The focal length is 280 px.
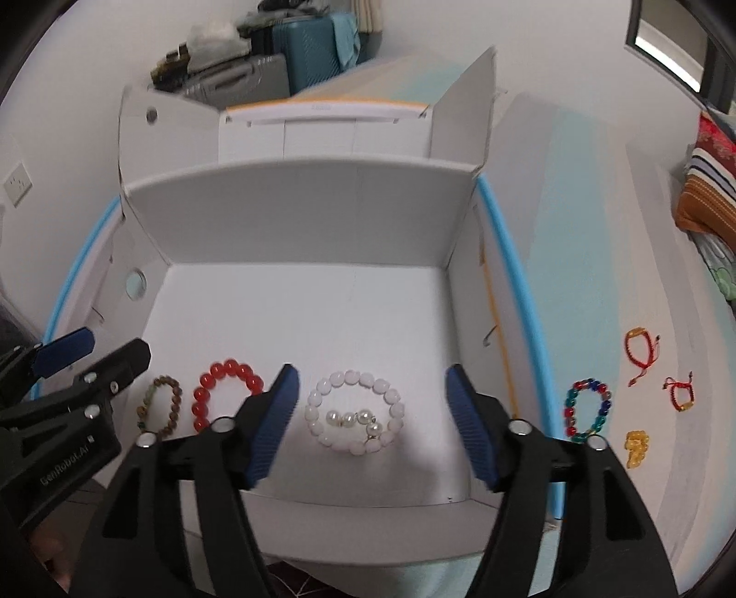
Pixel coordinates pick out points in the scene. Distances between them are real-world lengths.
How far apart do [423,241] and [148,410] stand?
1.019 feet

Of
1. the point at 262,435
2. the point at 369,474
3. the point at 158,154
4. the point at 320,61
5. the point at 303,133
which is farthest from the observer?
the point at 320,61

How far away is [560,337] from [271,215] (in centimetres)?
30.5

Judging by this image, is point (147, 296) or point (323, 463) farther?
point (147, 296)

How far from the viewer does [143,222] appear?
0.216m

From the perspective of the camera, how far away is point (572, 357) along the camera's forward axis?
0.765ft

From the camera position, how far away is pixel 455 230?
24.0cm

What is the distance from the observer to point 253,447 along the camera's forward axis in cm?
6.6

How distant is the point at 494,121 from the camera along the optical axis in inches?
23.09

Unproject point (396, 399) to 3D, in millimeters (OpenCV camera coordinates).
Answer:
(16, 78, 211)

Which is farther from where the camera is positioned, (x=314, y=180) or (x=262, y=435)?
(x=314, y=180)

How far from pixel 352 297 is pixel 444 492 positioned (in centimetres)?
18.8

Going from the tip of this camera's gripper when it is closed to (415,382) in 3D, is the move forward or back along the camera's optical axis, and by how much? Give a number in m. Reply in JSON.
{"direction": "forward", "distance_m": 0.093}

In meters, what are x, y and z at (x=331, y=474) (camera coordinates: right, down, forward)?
(-0.033, 0.130, 0.181)

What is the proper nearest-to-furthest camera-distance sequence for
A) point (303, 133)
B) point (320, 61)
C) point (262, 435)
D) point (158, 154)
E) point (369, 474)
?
1. point (262, 435)
2. point (369, 474)
3. point (158, 154)
4. point (303, 133)
5. point (320, 61)

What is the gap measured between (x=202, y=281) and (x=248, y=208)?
109mm

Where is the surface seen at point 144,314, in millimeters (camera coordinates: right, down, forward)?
(-252, 16, 233)

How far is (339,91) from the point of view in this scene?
0.626 meters

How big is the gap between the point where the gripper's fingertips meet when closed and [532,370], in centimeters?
7.4

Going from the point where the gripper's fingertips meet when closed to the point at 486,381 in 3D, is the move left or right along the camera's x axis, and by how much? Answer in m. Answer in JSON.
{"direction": "right", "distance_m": 0.072}

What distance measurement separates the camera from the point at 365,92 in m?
0.627

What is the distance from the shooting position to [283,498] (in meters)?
0.168

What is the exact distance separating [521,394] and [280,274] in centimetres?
23.8

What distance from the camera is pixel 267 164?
0.616 ft

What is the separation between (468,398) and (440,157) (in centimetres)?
31.3

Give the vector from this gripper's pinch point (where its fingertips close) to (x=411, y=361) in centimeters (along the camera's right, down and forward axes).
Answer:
(2.9, 1.5, 10.2)

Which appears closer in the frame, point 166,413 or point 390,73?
point 166,413
